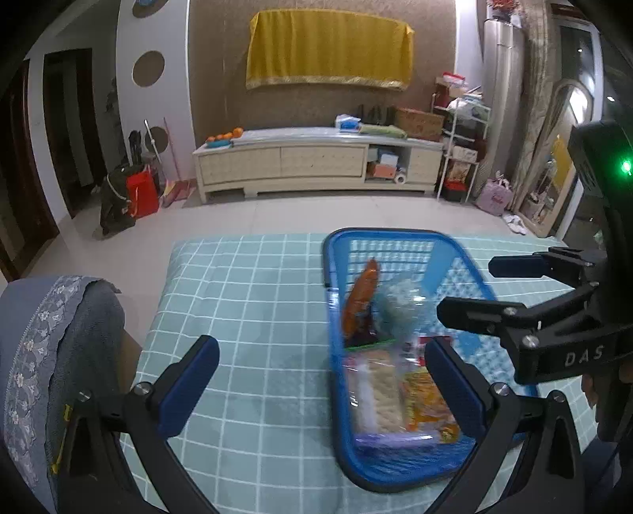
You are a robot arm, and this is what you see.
**please estimate depth for the spot at pixel (321, 158)
Tell me briefly.**
Roughly 141 centimeters.

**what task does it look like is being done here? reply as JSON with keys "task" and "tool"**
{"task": "handling packaged items in a container, either packing or unpacking", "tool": "black two-jaw grippers"}

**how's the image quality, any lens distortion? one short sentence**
It's reasonably clear and evenly lit, with wide-angle distortion and dark corners.

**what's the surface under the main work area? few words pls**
pale green-blue checked tablecloth

**the long cream cabinet @ (317, 162) vs the orange packet @ (360, 301), which is further away
Tell me briefly.**
The long cream cabinet sits farther back.

**Please report the distance between the lens and the basket @ (388, 233). Tell me briefly.**
About 28 centimeters.

